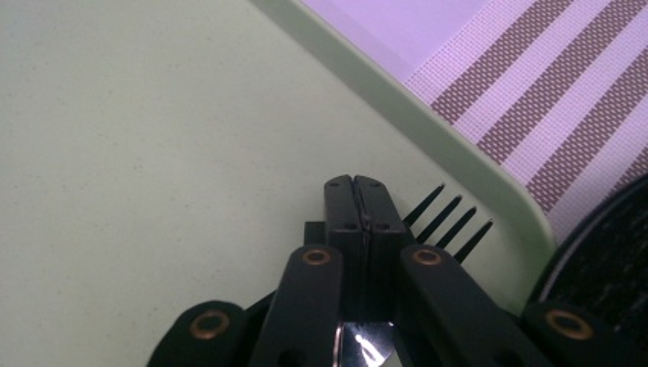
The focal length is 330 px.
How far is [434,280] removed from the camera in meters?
0.062

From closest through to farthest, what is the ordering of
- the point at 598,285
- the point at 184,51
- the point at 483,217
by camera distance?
the point at 598,285 → the point at 483,217 → the point at 184,51

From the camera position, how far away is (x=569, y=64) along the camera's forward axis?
0.136 meters

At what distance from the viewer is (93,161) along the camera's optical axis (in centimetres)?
12.2

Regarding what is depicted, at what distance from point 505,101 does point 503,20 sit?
4.1 centimetres

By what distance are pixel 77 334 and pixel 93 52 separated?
108mm

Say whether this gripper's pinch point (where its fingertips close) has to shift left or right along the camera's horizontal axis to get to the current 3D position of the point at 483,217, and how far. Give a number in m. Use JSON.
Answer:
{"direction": "right", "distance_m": 0.046}

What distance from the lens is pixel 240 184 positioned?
120mm

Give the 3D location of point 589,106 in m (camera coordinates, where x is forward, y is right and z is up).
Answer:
(0.130, 0.105, 0.030)

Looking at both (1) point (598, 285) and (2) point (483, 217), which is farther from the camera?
(2) point (483, 217)

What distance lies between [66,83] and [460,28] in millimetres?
165

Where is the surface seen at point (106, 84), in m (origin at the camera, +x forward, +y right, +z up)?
(0.132, -0.087, 0.039)

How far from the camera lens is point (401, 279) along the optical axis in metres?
0.070

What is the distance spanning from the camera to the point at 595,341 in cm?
5.0

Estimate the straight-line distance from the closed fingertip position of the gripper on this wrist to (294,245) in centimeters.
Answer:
2.4

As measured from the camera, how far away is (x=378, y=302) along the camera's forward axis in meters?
0.078

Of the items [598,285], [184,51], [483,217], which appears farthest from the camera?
[184,51]

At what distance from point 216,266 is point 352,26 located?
0.111m

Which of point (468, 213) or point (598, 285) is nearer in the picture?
point (598, 285)

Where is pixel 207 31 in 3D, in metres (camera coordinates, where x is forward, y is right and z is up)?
(0.139, -0.049, 0.064)

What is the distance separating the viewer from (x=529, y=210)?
106mm

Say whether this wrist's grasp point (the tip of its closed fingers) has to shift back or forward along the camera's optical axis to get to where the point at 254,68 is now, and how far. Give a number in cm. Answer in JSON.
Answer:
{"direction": "forward", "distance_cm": 2.1}

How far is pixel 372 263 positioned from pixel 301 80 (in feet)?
0.276

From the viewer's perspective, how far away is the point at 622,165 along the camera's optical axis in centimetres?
12.3

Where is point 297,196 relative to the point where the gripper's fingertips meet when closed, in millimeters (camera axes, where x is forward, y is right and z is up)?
(6, -18, 2)

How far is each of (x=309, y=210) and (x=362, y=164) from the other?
0.026 metres

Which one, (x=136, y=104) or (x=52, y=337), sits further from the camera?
(x=136, y=104)
